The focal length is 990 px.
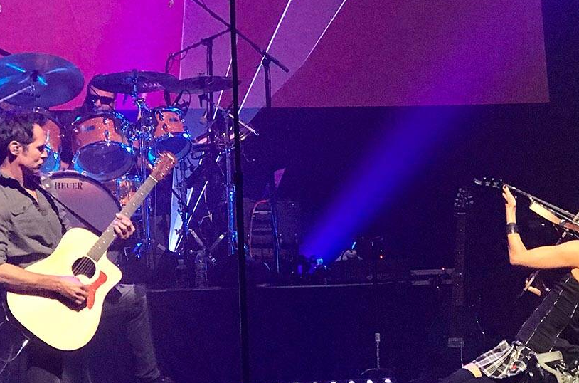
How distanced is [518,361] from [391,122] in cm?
342

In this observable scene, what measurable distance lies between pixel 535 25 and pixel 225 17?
262 centimetres

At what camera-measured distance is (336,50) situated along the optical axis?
26.3 feet

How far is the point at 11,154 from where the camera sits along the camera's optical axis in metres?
5.37

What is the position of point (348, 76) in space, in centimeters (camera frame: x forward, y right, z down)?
(799, 48, -93)

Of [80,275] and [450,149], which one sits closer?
[80,275]

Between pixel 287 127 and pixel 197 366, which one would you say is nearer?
pixel 197 366

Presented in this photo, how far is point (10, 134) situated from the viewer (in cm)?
530

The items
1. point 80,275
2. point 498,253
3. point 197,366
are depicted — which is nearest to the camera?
point 80,275

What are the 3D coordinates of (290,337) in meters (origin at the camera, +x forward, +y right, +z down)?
(6.96, 0.01, 1.02)

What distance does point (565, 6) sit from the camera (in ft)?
27.0

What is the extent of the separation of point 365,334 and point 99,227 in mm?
2428

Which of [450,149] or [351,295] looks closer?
[351,295]

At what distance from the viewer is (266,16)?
8345 mm

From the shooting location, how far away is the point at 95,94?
8710 mm

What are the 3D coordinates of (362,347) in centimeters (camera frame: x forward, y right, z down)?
(701, 51, 110)

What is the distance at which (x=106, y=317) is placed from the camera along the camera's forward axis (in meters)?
6.17

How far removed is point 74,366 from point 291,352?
1.48 m

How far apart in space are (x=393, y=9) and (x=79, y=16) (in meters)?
2.78

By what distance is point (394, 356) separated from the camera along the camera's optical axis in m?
7.05

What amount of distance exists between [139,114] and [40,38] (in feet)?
3.71

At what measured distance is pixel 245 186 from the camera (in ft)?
29.3

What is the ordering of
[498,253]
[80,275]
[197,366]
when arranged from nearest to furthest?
[80,275] → [197,366] → [498,253]
